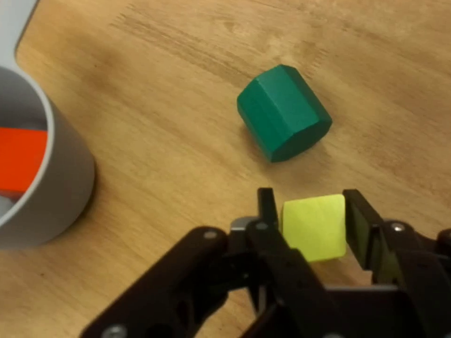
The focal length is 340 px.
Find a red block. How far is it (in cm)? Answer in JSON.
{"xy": [11, 157], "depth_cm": 17.1}
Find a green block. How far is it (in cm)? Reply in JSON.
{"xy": [282, 112], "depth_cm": 16.8}
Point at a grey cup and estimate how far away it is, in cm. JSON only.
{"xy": [73, 187], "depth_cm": 16.8}
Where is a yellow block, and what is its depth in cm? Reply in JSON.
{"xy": [314, 228], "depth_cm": 15.4}
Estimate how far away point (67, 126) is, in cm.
16.8
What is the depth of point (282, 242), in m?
0.111
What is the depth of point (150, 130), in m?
0.208
